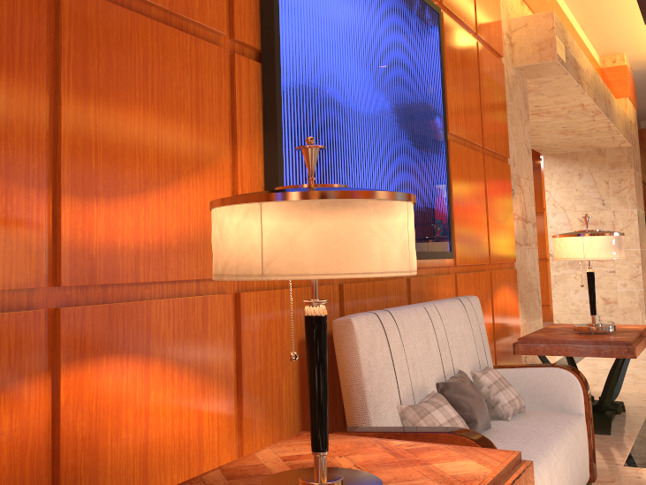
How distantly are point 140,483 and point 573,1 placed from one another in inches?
350

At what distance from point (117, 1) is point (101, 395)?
1048 mm

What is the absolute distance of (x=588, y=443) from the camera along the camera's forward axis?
397 cm

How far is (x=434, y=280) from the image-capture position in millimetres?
4333

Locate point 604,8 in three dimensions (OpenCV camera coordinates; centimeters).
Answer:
(351, -292, 978)

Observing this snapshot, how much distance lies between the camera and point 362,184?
337cm

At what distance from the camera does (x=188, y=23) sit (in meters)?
2.38

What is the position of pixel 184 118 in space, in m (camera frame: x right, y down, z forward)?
(-0.42, -0.37, 2.31)

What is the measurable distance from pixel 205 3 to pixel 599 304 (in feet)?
35.9

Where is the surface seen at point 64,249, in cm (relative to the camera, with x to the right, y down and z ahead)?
(-62, 2, 186)

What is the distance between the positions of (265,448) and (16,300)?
89 centimetres

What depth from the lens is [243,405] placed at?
255cm

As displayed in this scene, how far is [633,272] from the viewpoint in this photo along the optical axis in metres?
12.0

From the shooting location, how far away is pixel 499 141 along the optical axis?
5864 millimetres

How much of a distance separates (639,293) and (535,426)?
9.23 metres

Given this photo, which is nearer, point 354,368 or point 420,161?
point 354,368

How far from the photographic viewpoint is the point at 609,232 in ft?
17.3

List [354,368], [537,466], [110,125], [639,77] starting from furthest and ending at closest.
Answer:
[639,77] > [537,466] > [354,368] > [110,125]

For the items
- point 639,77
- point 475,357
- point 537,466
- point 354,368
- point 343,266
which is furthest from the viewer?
point 639,77

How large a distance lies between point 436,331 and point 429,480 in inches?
59.5

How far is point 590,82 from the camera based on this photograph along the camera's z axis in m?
8.29

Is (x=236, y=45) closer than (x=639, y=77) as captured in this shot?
Yes

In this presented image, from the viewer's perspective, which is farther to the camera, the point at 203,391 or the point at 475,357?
the point at 475,357
